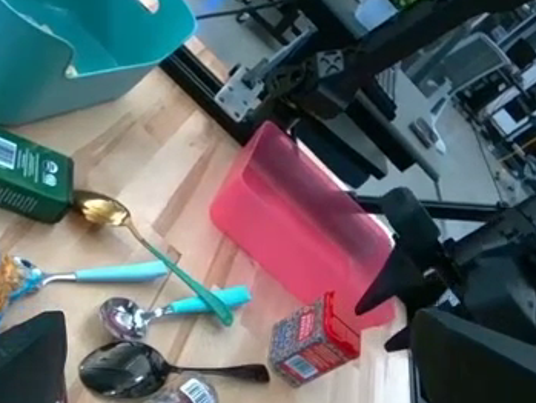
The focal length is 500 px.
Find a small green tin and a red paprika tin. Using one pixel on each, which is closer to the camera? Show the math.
Small green tin: at (14, 176), depth ~ 38.1 cm
Red paprika tin: at (317, 339), depth ~ 47.2 cm
Compare the depths: 38.1 < 47.2
Answer: small green tin
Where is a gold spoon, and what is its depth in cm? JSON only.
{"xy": [103, 213], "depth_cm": 44.2}
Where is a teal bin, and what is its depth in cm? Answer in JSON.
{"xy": [33, 31], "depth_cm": 35.1}
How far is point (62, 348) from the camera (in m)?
0.11
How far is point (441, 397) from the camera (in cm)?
9.6
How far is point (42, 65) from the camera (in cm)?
38.2
